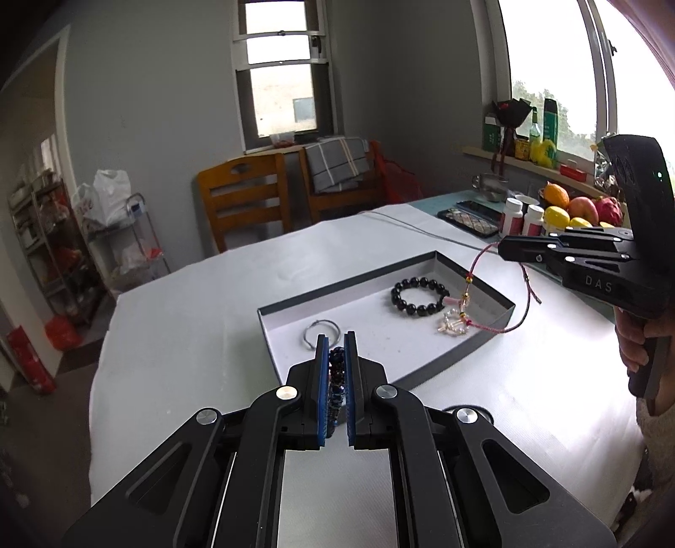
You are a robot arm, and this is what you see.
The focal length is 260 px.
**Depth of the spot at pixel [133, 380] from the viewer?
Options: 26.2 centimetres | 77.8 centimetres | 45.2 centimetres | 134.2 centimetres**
26.2 centimetres

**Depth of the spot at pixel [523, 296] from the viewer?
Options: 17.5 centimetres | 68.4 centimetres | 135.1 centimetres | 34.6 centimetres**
34.6 centimetres

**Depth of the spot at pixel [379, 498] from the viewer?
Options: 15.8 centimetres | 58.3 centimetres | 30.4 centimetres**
15.8 centimetres

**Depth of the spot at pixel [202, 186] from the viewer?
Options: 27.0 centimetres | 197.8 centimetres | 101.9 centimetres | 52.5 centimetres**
101.9 centimetres

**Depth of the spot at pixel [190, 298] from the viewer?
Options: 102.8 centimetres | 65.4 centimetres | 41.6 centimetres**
41.6 centimetres

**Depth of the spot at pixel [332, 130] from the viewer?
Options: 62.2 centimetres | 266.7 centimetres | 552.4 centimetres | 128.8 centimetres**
128.8 centimetres

